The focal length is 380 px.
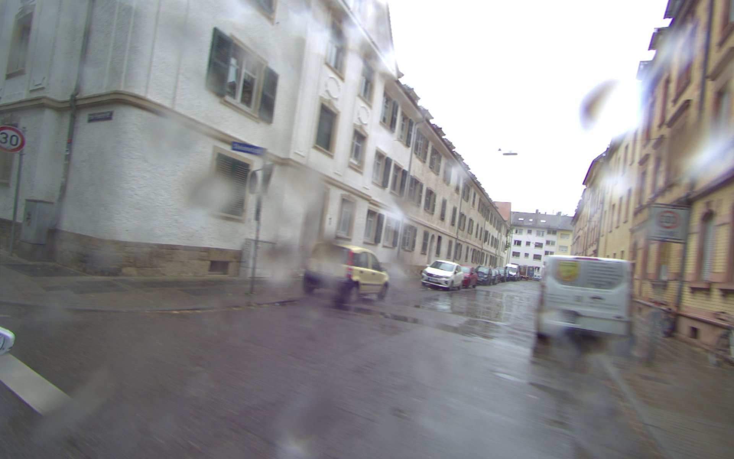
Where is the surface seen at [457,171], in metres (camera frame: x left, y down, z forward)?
(-8.09, -6.03, 34.40)

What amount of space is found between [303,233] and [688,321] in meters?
12.1

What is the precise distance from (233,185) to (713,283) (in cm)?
1290

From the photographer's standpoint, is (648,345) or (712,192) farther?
(712,192)

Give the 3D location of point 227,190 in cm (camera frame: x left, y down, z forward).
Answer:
(396, -133, 1057)

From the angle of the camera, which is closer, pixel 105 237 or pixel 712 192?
pixel 105 237

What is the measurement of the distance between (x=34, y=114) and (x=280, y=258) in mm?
7265

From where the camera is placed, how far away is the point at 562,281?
27.1 feet

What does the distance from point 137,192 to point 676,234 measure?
11031 millimetres

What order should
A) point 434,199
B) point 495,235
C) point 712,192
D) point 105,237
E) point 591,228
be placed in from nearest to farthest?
point 105,237 → point 712,192 → point 434,199 → point 591,228 → point 495,235

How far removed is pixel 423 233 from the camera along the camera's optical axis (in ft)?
89.4

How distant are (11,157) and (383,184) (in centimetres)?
1438

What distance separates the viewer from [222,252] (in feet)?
34.8

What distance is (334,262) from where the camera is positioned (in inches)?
398

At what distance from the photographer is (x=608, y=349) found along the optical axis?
7885mm

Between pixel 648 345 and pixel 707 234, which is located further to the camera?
pixel 707 234

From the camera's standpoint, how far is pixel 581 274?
8.08 metres

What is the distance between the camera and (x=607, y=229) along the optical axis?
90.3ft

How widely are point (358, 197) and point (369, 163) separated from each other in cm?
180

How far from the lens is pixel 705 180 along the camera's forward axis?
10865 millimetres

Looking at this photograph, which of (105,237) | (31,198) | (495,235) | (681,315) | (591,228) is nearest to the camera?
(105,237)

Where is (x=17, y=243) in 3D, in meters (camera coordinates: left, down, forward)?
(8.60, 0.09, 9.24)

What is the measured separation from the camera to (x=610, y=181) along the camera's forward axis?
2974 cm
